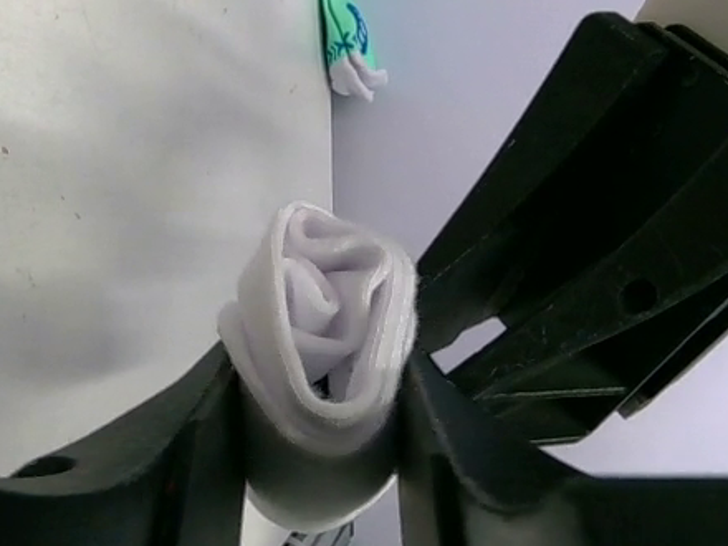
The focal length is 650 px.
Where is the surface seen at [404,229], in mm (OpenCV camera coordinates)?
(40, -43, 643)

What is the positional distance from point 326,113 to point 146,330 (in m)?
0.365

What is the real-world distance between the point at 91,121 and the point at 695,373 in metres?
0.556

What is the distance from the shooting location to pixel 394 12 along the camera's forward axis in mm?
647

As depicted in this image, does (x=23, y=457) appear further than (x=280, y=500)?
Yes

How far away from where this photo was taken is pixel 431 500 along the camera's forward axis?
0.074m

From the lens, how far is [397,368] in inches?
4.57

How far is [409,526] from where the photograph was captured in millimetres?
98

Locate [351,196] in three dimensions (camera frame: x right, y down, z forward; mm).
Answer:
(-13, -78, 654)

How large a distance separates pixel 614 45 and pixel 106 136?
0.186m

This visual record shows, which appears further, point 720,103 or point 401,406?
point 720,103

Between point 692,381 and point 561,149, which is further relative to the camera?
point 692,381

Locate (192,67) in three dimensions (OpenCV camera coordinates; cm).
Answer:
(-8.6, -10.4, 32.2)

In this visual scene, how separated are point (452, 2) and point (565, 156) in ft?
1.760

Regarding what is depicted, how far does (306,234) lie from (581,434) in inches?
4.27

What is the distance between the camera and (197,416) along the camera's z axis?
93mm

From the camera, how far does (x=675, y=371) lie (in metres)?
0.181

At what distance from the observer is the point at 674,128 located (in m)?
0.154

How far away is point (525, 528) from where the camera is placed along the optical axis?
4.4 cm

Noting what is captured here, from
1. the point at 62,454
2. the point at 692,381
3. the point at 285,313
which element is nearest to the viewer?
the point at 62,454

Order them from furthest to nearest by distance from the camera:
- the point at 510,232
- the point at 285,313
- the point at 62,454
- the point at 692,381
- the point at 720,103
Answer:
1. the point at 692,381
2. the point at 510,232
3. the point at 720,103
4. the point at 285,313
5. the point at 62,454

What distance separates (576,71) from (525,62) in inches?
19.71

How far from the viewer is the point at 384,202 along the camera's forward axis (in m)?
0.647
